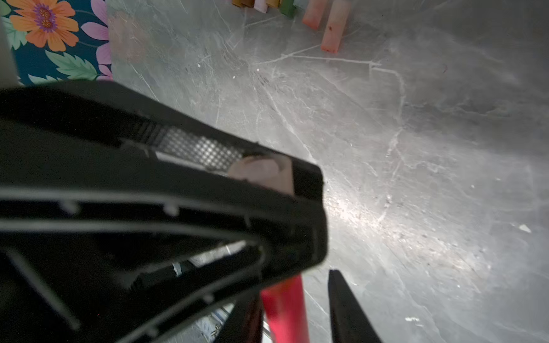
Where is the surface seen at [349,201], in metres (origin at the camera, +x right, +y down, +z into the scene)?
(0.073, 0.027, 0.199)

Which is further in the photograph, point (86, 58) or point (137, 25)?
point (86, 58)

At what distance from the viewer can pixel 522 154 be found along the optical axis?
12.0cm

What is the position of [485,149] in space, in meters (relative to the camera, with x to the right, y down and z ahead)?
(0.144, -0.014, 0.130)

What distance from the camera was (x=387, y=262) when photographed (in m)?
0.188

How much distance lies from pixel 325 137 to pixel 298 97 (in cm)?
4.8

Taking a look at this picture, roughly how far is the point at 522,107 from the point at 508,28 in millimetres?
46

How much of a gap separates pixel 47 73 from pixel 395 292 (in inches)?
27.35

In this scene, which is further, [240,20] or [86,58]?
[86,58]

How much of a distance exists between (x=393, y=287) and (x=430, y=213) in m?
0.076

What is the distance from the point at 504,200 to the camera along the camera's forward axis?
0.426 feet

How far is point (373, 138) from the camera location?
0.571 ft

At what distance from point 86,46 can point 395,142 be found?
2.124 ft

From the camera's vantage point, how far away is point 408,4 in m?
0.140

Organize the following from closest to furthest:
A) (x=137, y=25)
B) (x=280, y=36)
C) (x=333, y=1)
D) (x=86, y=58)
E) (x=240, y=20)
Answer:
1. (x=333, y=1)
2. (x=280, y=36)
3. (x=240, y=20)
4. (x=137, y=25)
5. (x=86, y=58)

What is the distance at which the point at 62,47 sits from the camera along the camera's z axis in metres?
0.470

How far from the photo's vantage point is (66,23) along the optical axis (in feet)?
1.513

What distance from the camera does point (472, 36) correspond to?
122 millimetres

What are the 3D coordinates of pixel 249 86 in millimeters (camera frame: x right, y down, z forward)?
(-27, -94, 247)

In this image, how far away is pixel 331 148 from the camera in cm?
20.0

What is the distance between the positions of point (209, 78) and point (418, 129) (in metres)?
0.255

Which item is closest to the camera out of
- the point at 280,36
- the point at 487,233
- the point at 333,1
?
the point at 487,233

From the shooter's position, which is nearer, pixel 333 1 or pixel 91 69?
pixel 333 1
